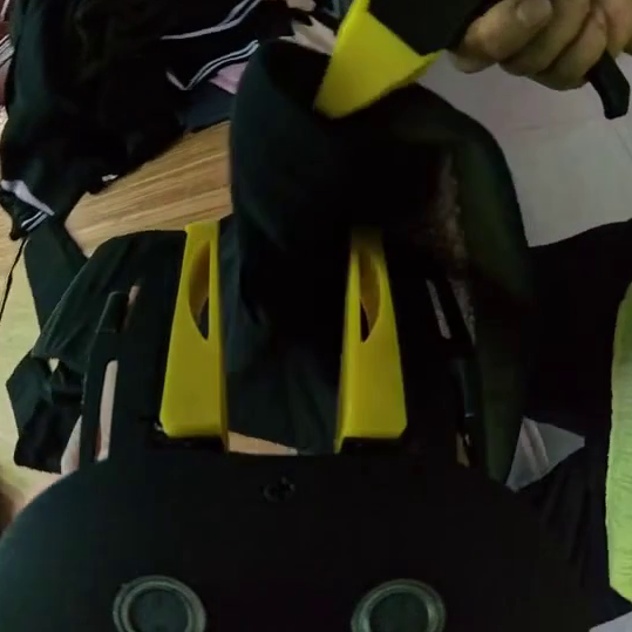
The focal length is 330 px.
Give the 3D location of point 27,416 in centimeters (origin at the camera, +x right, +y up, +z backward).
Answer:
(-49.3, -21.5, -44.5)

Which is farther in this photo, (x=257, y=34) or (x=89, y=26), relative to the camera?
(x=257, y=34)

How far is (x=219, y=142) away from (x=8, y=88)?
0.602m

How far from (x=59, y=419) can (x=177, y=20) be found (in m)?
0.765

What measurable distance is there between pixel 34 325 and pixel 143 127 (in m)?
0.493

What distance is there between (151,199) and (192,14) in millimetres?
393

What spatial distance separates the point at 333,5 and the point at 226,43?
437mm

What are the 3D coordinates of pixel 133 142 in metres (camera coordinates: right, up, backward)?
(-0.386, 0.349, -0.559)

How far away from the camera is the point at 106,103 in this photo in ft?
1.566

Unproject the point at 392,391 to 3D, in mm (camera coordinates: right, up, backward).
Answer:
(18, -18, -77)

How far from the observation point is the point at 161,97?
1.736ft

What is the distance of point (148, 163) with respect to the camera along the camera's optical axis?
0.590 m

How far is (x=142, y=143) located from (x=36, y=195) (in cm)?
35.4

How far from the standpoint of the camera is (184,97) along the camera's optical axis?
556 mm

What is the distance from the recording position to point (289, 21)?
52.5 cm

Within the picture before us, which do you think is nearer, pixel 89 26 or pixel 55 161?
pixel 89 26

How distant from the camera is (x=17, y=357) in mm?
548

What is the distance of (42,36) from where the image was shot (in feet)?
1.134

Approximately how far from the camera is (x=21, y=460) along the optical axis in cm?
42.5

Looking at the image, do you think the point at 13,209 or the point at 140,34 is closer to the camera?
the point at 140,34

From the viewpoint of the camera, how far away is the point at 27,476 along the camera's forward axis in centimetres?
46.8
